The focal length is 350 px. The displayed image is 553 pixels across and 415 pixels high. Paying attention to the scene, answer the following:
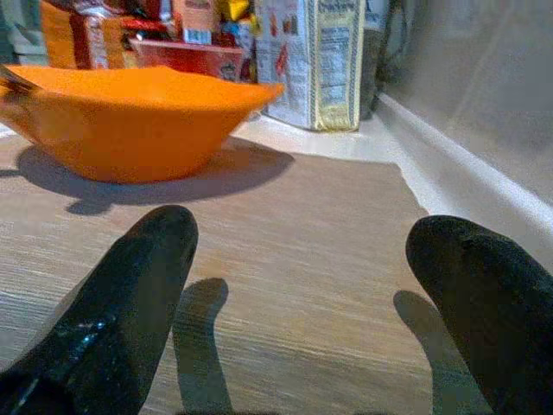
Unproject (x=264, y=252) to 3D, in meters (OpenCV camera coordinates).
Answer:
(-0.006, 0.022, 0.159)

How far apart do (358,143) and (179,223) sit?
32.7cm

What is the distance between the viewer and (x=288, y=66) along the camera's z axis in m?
0.424

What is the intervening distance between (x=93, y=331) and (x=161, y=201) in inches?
5.99

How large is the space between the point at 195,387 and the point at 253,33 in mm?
484

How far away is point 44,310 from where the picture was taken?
122mm

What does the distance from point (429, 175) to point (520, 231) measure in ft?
0.381

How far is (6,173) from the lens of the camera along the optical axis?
22.0cm

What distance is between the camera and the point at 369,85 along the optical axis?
0.502 m

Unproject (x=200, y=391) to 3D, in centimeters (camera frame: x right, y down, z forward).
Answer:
(-2.7, 6.6, 12.2)

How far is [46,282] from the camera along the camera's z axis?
0.425ft

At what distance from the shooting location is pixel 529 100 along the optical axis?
0.177 m

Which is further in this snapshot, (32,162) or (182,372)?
(32,162)

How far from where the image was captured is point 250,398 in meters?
0.119

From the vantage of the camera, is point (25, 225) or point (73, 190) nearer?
point (25, 225)

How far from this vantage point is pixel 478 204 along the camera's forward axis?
19.1 cm

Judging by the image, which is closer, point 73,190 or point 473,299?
point 473,299
